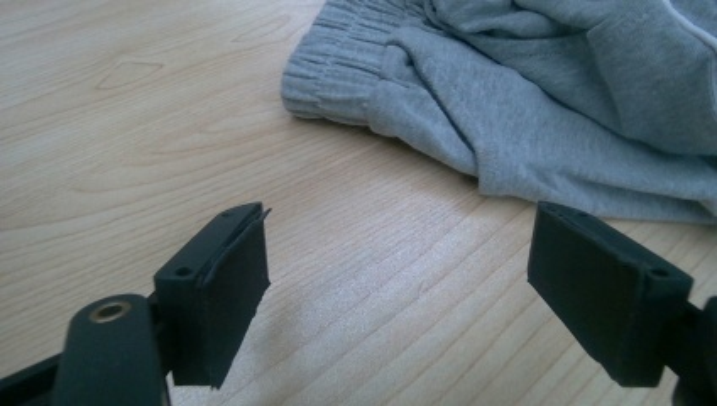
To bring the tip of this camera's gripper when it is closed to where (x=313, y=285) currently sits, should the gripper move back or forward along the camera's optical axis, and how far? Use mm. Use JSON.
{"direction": "forward", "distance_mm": 19}

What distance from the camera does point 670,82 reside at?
135 millimetres

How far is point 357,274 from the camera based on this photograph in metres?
0.14

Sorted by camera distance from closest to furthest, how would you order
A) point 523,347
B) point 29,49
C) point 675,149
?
point 523,347, point 675,149, point 29,49

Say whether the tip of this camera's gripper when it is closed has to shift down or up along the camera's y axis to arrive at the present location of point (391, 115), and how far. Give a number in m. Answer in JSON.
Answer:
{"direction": "up", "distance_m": 0.043}

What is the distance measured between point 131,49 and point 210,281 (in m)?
0.18

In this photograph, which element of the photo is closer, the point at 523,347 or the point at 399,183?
the point at 523,347

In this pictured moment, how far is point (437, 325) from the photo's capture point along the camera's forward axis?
0.13 m

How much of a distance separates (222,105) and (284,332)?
0.355 feet

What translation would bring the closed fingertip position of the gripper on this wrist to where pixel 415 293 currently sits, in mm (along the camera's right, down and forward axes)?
(11, 26, 20)

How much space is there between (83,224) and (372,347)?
117mm

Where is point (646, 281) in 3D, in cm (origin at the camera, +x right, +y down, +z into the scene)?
(5.1, 1.4, 6.4)

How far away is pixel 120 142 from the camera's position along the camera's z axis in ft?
0.51

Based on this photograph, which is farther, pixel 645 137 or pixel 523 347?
pixel 645 137

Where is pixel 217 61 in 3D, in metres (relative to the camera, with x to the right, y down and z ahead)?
(-0.072, -0.072, 0.185)

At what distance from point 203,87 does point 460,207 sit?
13.3cm

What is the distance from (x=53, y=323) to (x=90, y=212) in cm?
4.2

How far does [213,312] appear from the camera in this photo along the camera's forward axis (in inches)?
2.64

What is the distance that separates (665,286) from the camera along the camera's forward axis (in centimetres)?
6.3

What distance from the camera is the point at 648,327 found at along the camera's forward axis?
2.60 inches

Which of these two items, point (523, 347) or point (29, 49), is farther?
point (29, 49)

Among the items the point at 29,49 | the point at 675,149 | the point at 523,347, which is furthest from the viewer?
the point at 29,49

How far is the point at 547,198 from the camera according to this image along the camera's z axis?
0.15 meters

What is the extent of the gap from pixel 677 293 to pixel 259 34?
20.4 centimetres

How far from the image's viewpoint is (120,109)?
0.17 metres

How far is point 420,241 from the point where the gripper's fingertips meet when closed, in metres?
0.04

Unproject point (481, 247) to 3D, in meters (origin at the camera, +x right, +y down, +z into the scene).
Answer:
(0.048, 0.018, 0.145)
